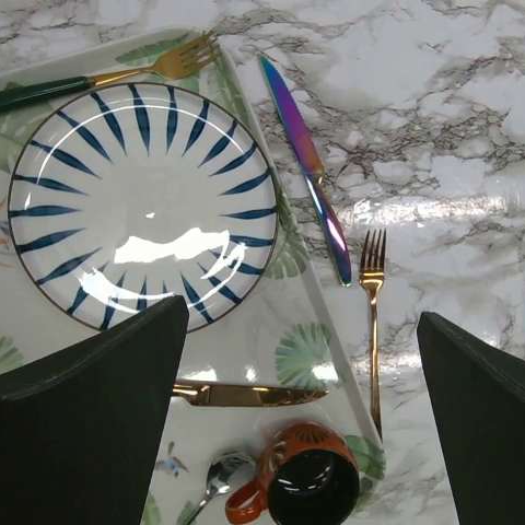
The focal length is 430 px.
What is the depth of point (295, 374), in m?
0.38
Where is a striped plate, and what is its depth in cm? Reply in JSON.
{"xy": [142, 203], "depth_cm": 34.9}
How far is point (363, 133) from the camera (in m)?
0.40
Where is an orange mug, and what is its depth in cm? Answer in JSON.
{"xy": [307, 481], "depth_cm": 35.0}
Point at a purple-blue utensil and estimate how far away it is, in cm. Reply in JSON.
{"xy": [304, 164], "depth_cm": 38.2}
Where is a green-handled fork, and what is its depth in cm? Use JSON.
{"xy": [83, 85], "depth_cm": 33.8}
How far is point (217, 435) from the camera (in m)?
0.37
